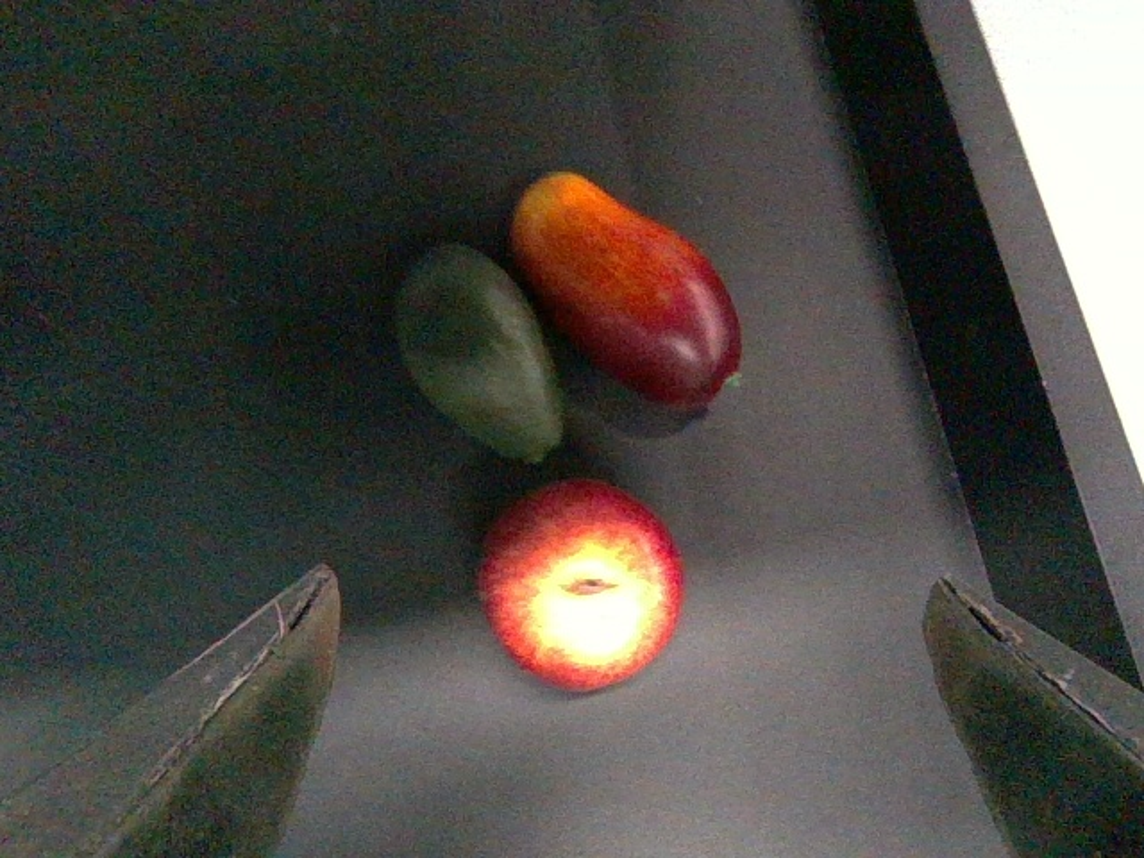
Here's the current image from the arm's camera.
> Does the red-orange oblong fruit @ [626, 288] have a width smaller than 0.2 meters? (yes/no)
yes
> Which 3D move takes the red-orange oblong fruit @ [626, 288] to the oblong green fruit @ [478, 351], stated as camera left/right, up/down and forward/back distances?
0.062 meters to the left, then 0.027 meters down, then 0.006 meters back
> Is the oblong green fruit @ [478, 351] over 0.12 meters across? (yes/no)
no
